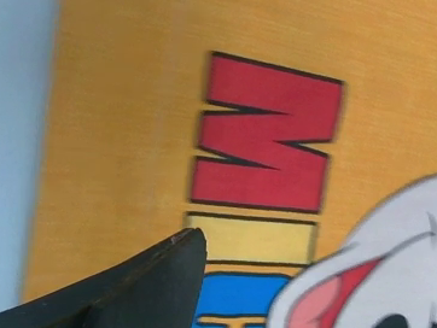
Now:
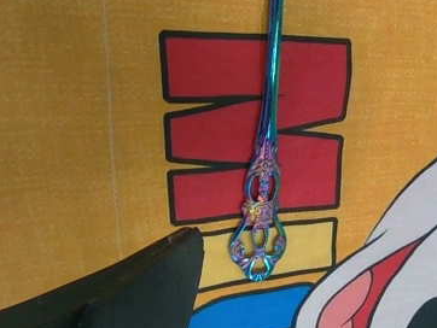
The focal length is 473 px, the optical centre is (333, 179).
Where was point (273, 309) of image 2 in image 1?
[253, 293]
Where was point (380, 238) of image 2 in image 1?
[350, 248]
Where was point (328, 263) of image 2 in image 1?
[304, 261]
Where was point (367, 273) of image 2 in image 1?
[335, 278]
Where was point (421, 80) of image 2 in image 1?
[396, 122]
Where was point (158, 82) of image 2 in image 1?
[202, 87]
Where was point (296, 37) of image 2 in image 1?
[304, 73]
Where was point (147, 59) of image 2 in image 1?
[196, 69]
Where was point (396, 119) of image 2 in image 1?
[373, 150]
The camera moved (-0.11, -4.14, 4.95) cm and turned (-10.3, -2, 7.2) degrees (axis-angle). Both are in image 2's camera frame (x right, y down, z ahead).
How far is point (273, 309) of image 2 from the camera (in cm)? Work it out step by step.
Match in image 1: (253, 293)
Lens distortion: small
Corrected for the turn = (253, 293) rotated by (10.3, 2, -7.2) degrees = (281, 213)
Disparity in y = 213 - 309 = -96 px
Pixels from centre = 213 - 179 = 34 px
Depth = (focal length · move down - pixels from centre · move ahead) / disparity = (473 · (-4.14) - 34 · 4.95) / (-96) = (-1958.22 - 168.3) / (-96) = -2126.52 / (-96) = 22.2 cm
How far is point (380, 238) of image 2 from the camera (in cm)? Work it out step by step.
Match in image 1: (350, 248)
Lens distortion: small
Corrected for the turn = (350, 248) rotated by (10.3, 2, -7.2) degrees = (369, 159)
Disparity in y = 159 - 238 = -79 px
Pixels from centre = 159 - 179 = -20 px
Depth = (focal length · move down - pixels from centre · move ahead) / disparity = (473 · (-4.14) - (-20) · 4.95) / (-79) = (-1958.22 - (-99)) / (-79) = -1859.22 / (-79) = 23.5 cm
